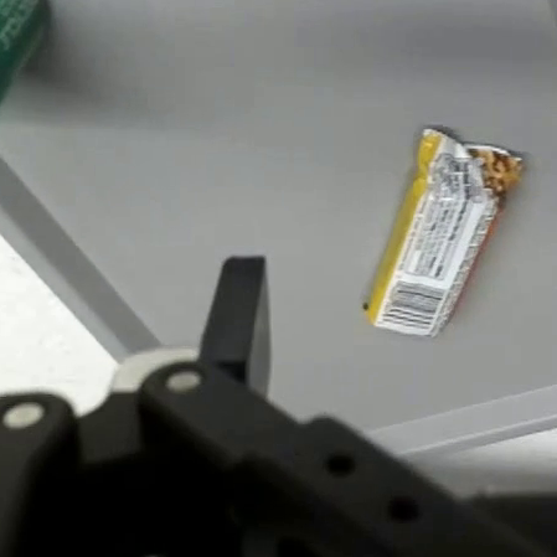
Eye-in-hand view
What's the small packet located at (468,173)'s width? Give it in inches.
I'd put it at 1.7 in.
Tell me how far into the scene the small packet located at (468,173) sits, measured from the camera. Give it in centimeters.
41.7 cm, roughly.
